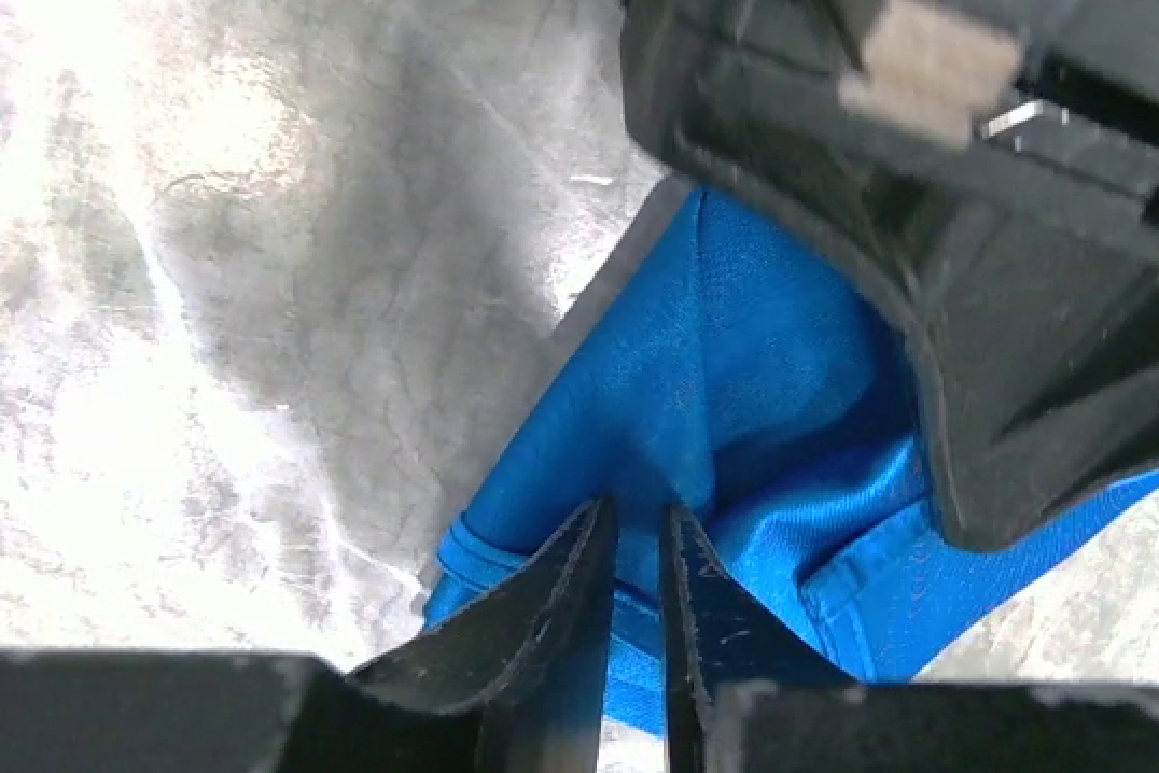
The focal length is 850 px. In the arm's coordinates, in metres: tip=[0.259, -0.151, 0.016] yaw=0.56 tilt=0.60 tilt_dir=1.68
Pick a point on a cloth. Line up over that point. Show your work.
Cloth: at (742, 388)
Going straight down, the gripper lands at: (635, 521)
Gap right in the picture ≈ 0.020 m
Gap up in the picture ≈ 0.023 m
Picture right, in the arm's axes = (cos(yaw), sin(yaw)) = (cos(0.56), sin(0.56)) = (0.847, 0.531)
Picture up, in the arm's axes = (-sin(yaw), cos(yaw)) = (-0.531, 0.847)
Move = gap right × picture right + gap up × picture up = 0.020 × (0.847, 0.531) + 0.023 × (-0.531, 0.847) = (0.005, 0.030) m
Target = tip + move = (0.259, -0.151) + (0.005, 0.030) = (0.264, -0.121) m
Length of the move = √(0.005² + 0.030²) = 0.030 m
Lined up before moving (within 0.02 m)? 0.030 ≥ 0.02, so no
